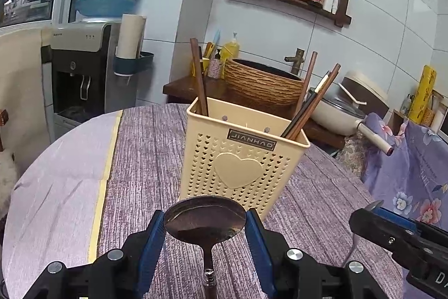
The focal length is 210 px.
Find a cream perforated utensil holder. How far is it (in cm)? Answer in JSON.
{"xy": [237, 156], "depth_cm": 23.6}
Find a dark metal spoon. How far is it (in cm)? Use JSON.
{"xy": [206, 222], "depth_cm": 10.9}
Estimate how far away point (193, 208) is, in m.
0.11
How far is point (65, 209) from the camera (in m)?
0.25
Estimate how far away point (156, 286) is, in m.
0.20
